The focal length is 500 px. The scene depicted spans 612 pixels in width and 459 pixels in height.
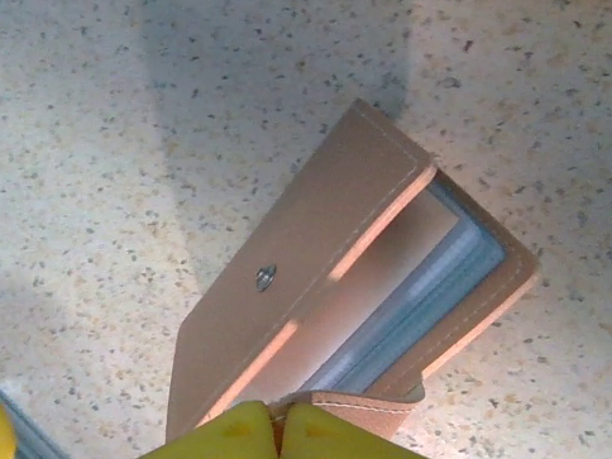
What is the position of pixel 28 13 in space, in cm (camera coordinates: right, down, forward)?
(-13.9, -10.8, 24.1)

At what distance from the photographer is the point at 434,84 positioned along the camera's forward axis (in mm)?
164

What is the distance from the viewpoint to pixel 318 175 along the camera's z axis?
0.151 m

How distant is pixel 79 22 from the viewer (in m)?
0.227

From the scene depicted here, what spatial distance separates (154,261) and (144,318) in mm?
26

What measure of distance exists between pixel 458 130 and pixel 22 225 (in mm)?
213

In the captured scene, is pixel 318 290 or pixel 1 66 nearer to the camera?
pixel 318 290

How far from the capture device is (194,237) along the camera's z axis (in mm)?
202

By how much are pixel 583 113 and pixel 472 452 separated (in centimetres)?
10.9

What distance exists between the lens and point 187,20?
202mm

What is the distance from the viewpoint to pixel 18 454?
25.0 cm

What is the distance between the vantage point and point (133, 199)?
0.704 ft

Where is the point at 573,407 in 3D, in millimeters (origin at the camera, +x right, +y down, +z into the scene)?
(79, 53, 148)

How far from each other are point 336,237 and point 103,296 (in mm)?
153

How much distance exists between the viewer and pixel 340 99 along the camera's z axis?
0.176 m

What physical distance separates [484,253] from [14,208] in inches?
9.18

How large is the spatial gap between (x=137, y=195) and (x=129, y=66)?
57mm

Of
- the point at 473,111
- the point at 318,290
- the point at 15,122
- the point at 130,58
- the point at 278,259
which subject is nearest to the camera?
the point at 318,290

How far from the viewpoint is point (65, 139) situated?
0.758 ft

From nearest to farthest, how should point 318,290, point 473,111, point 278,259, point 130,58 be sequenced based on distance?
point 318,290 < point 278,259 < point 473,111 < point 130,58

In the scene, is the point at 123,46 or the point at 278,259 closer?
the point at 278,259

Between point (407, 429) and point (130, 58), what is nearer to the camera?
point (407, 429)

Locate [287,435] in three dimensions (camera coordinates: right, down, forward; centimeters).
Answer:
(-0.3, 3.2, 7.5)
